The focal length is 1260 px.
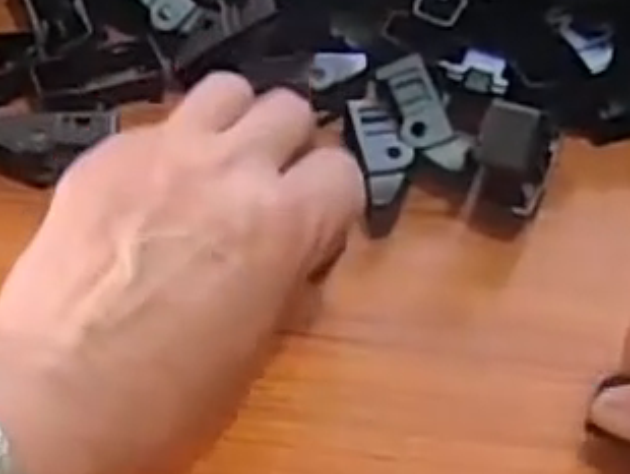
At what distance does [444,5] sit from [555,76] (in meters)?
0.051

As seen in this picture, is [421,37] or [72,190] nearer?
[72,190]

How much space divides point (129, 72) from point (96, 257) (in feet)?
0.524

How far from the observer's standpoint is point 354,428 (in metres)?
0.415

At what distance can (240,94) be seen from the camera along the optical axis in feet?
1.309

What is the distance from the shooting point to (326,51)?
0.490 metres

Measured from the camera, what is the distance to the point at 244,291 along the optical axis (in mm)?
350

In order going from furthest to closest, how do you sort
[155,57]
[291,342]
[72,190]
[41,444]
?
[155,57]
[291,342]
[72,190]
[41,444]

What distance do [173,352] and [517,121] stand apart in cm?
15.9

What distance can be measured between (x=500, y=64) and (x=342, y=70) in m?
0.058

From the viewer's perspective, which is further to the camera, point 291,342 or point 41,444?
point 291,342

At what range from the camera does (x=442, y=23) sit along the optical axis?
0.484m

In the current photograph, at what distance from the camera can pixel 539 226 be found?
467mm

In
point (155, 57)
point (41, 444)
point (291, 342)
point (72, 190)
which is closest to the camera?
point (41, 444)

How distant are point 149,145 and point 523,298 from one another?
153 millimetres

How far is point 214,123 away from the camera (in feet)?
1.245

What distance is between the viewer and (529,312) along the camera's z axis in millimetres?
449

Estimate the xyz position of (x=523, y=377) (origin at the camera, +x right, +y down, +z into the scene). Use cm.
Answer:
(6.9, 4.7, 43.3)

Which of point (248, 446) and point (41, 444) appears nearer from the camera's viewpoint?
point (41, 444)

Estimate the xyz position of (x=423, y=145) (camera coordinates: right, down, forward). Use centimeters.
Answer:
(3.9, -3.3, 46.1)

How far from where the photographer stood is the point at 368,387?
42.5 cm

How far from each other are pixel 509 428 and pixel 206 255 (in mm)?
131

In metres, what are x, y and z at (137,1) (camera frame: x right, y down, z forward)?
(-0.071, -0.094, 0.495)
